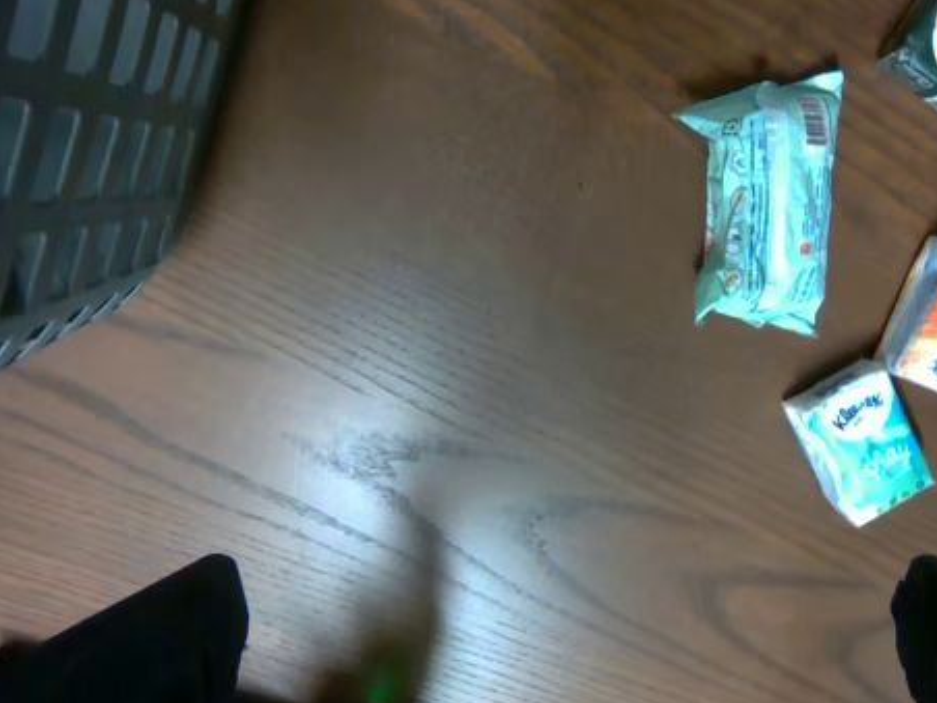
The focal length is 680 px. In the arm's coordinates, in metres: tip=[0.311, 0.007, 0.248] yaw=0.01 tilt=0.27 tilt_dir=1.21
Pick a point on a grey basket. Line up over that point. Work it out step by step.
Grey basket: pixel (59, 75)
Going straight down, the gripper lands at: (513, 323)
Offset right in the picture ≈ -0.118 m
Offset up in the picture ≈ 0.088 m
Picture right, in the arm's axes = (cos(yaw), sin(yaw)) = (cos(0.01), sin(0.01)) = (1.000, 0.010)
Picture up, in the arm's axes = (-sin(yaw), cos(yaw)) = (-0.010, 1.000)
Move = offset right · picture right + offset up · picture up = -0.118 · (1.000, 0.010) + 0.088 · (-0.010, 1.000) = (-0.119, 0.087) m
Goal = tip + move = (0.311, 0.007) + (-0.119, 0.087) = (0.192, 0.094) m
Distance to move = √((-0.119)² + 0.087²) = 0.147 m
Lined up already (within 0.02 m)? 0.147 ≥ 0.02, so no
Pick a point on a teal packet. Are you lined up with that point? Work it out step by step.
Teal packet: pixel (770, 125)
Going straight down, the gripper lands at: (513, 323)
Offset right in the picture ≈ 0.114 m
Offset up in the picture ≈ 0.095 m
Picture right, in the arm's axes = (cos(yaw), sin(yaw)) = (cos(0.01), sin(0.01)) = (1.000, 0.010)
Picture up, in the arm's axes = (-sin(yaw), cos(yaw)) = (-0.010, 1.000)
Move = offset right · picture right + offset up · picture up = 0.114 · (1.000, 0.010) + 0.095 · (-0.010, 1.000) = (0.113, 0.096) m
Goal = tip + move = (0.311, 0.007) + (0.113, 0.096) = (0.424, 0.103) m
Distance to move = √(0.113² + 0.096²) = 0.148 m
Lined up (within 0.02 m)? 0.148 ≥ 0.02, so no
